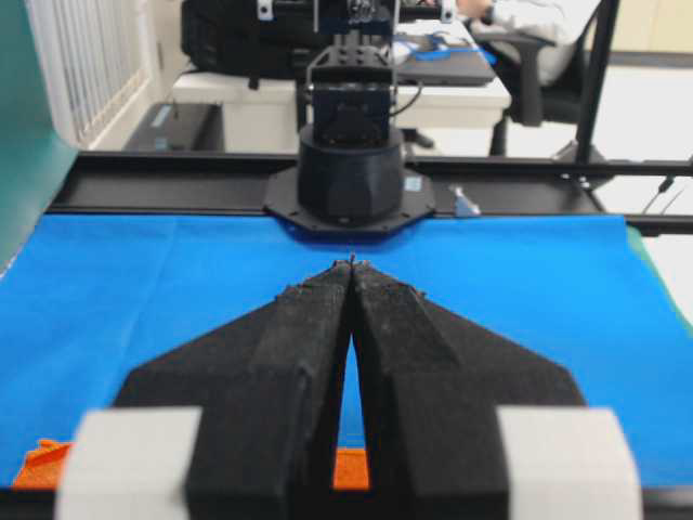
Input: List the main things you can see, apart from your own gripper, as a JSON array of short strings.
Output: ["blue cloth", "orange cloth", "black robot base", "black table frame", "white desk", "black office chair"]
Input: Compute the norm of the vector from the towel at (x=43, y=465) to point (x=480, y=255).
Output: 489 millimetres
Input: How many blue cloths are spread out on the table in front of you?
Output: One blue cloth
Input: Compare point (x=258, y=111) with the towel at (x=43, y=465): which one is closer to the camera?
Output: The towel at (x=43, y=465)
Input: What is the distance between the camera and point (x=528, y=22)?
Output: 2067 millimetres
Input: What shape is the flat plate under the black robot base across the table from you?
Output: The plate is roughly octagonal, with straight edges and cut corners.
